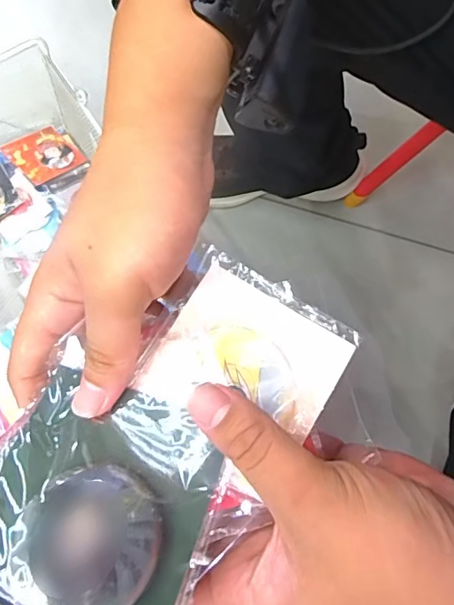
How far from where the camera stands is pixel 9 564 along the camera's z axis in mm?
192

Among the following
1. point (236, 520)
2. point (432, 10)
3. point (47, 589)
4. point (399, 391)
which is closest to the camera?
point (47, 589)

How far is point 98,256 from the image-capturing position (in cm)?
19.3

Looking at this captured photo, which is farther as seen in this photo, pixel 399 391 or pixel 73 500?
pixel 399 391

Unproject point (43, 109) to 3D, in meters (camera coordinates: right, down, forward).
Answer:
(-0.307, -0.324, 0.781)

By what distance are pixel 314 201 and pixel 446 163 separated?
21.3cm

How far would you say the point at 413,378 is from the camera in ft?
2.228

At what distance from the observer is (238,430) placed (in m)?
0.192

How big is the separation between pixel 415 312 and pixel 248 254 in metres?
0.262

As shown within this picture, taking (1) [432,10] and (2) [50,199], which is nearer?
(1) [432,10]

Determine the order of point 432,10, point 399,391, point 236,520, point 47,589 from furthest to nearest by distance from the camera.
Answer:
1. point 399,391
2. point 432,10
3. point 236,520
4. point 47,589

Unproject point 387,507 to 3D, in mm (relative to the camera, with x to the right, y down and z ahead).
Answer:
(57, 72, 176)

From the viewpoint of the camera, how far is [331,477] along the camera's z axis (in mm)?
182

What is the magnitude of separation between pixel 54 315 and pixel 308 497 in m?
0.132

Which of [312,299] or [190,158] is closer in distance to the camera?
[190,158]

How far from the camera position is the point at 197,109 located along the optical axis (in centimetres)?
20.8

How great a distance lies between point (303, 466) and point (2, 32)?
2.938ft

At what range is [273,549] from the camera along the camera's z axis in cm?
19.8

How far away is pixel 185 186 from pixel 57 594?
161mm

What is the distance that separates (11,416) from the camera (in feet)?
1.313

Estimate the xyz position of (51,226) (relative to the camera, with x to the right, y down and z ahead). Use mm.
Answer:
(-253, -112, 691)

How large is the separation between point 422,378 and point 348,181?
0.974 ft

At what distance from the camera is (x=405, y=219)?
72.6 cm
